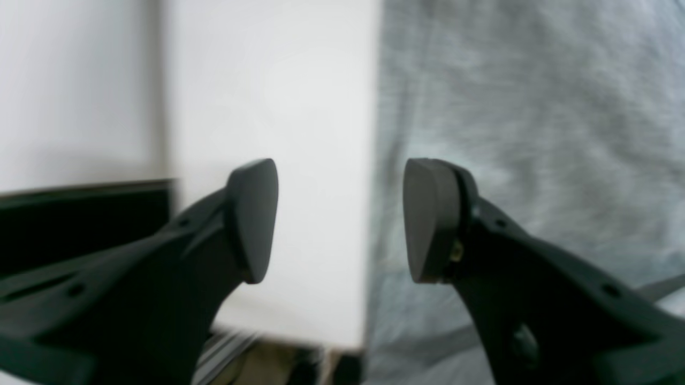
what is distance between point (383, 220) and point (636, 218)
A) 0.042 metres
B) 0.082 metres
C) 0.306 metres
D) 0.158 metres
D
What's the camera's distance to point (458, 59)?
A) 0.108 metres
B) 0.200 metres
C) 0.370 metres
B
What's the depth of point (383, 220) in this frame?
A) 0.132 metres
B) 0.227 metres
B
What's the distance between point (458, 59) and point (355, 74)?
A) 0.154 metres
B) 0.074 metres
B
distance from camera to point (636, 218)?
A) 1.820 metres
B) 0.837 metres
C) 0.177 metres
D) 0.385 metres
C
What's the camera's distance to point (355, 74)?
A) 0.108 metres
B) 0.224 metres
B
